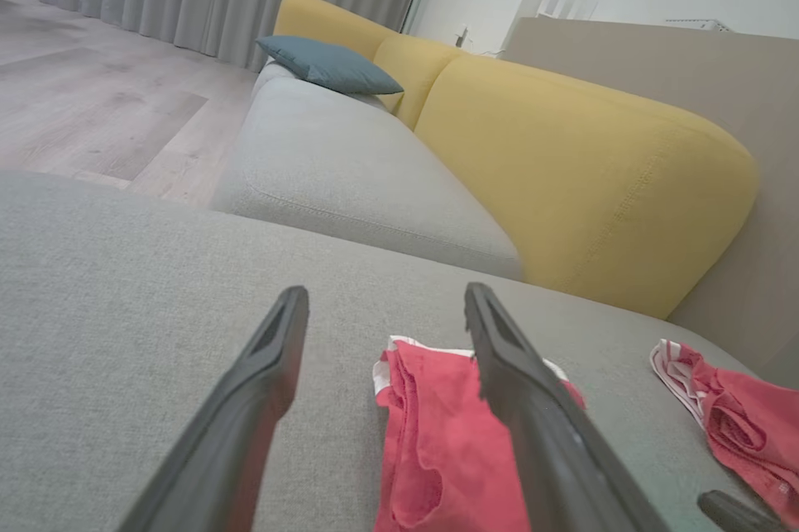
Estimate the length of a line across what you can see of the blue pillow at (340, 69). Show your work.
Physical size ≈ 65.6 cm
Edges: (257, 40), (403, 91)
Apparent size = √((403 − 257)² + (91 − 40)²) = 155 px
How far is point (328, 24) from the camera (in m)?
2.546
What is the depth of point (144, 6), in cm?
299.0
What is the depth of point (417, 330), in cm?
34.2
